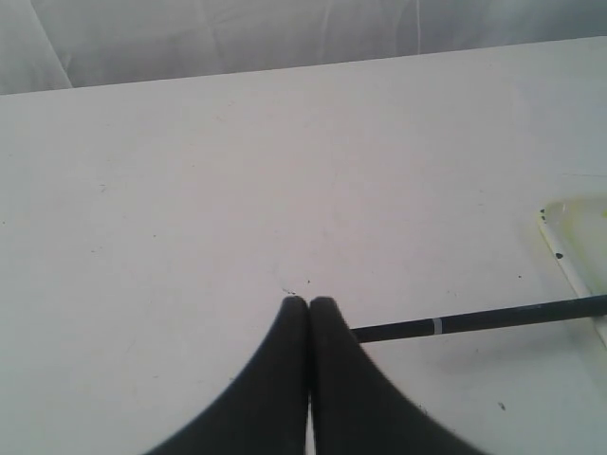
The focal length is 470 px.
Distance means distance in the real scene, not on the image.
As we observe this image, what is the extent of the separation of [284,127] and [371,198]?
17.5 centimetres

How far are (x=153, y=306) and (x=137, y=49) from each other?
0.548 metres

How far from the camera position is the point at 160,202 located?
445mm

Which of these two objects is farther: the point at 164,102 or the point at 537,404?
the point at 164,102

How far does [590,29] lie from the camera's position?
2.342 feet

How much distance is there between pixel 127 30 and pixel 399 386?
0.685m

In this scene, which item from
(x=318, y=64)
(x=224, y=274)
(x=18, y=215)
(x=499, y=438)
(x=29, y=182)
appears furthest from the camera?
(x=318, y=64)

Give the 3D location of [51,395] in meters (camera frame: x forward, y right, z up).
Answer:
(0.287, -0.153, -0.115)

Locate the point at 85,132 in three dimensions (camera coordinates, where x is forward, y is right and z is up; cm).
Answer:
(59.1, -27.2, 9.3)

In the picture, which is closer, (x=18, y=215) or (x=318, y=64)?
(x=18, y=215)

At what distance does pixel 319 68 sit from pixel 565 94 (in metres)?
0.317

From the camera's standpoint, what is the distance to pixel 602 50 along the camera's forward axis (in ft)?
2.067

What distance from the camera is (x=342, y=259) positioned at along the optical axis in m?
0.356

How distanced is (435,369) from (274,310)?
0.364 ft

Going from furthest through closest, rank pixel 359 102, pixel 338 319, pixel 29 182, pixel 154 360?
pixel 359 102 > pixel 29 182 > pixel 154 360 > pixel 338 319

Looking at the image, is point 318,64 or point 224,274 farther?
point 318,64

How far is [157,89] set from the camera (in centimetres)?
68.1

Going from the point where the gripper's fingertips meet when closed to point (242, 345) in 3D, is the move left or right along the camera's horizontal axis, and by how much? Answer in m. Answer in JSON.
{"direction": "left", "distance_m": 0.041}

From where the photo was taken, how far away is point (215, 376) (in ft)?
0.937

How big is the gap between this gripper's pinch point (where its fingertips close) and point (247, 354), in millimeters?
191

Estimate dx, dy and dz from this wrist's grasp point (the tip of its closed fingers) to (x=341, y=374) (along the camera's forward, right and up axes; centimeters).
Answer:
(-4.0, 0.5, 0.3)

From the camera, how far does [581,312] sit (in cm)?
27.6

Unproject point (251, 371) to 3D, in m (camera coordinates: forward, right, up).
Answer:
(0.082, -0.009, -0.029)

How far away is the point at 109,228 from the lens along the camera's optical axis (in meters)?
0.420

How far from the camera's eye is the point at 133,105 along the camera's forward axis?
25.33 inches

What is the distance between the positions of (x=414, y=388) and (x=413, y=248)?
117 millimetres

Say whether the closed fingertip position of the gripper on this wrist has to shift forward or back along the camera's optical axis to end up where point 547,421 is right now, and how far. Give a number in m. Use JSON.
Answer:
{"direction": "forward", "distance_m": 0.124}
